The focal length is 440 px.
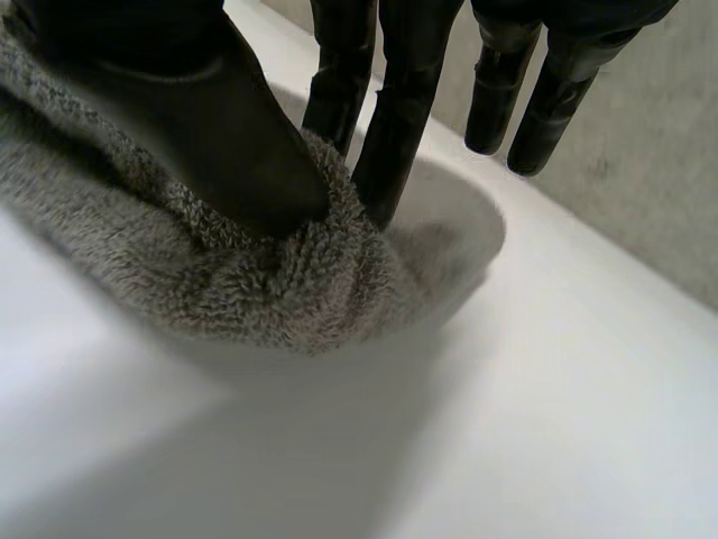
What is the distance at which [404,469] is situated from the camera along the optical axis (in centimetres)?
23.5

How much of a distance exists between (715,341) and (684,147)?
240mm

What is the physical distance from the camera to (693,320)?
48.4 cm

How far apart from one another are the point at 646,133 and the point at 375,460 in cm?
55.5

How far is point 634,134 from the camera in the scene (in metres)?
0.566

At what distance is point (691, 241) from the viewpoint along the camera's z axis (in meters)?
0.549

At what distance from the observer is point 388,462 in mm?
237

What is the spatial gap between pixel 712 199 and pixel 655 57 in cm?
18.7

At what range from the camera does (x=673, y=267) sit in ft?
1.853

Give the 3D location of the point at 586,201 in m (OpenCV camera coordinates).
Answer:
(0.322, -0.090, 0.612)

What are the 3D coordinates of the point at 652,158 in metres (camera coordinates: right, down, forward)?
(0.379, -0.136, 0.559)

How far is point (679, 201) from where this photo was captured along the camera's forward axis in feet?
1.804

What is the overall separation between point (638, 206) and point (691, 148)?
0.281ft

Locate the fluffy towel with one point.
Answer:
[237, 275]

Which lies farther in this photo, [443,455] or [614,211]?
[614,211]

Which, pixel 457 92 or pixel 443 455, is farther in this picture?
pixel 457 92

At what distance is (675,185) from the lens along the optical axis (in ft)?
1.803
